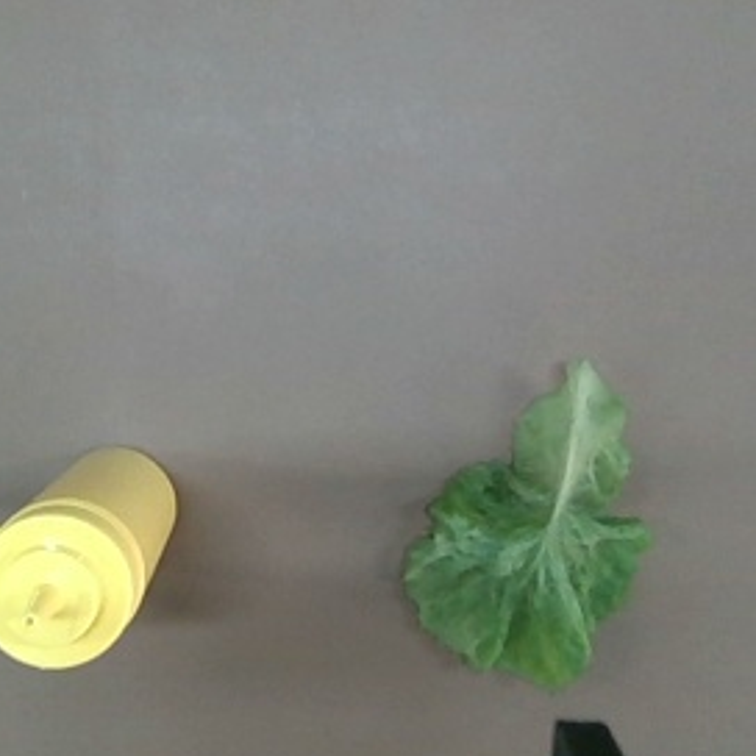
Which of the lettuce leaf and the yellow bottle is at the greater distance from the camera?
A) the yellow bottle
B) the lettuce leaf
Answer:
B
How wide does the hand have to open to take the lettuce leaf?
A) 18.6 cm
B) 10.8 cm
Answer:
B
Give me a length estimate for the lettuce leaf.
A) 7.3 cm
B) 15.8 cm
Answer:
B
